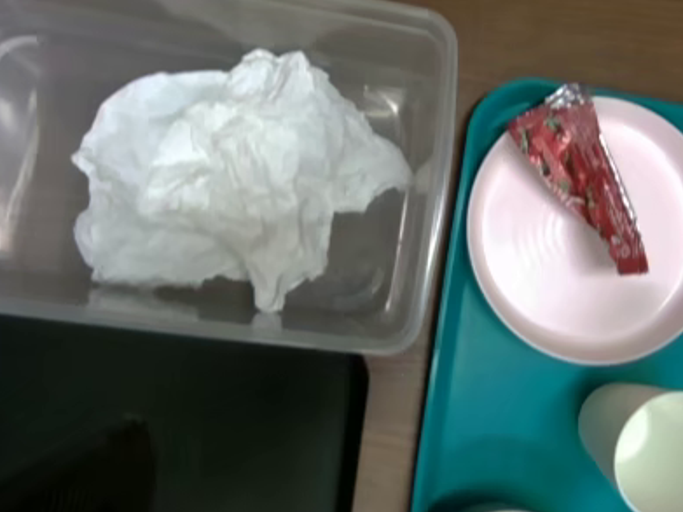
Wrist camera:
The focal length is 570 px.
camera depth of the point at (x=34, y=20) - 39.0 cm
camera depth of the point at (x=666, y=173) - 37.0 cm
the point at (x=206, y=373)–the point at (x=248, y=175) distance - 13.4 cm
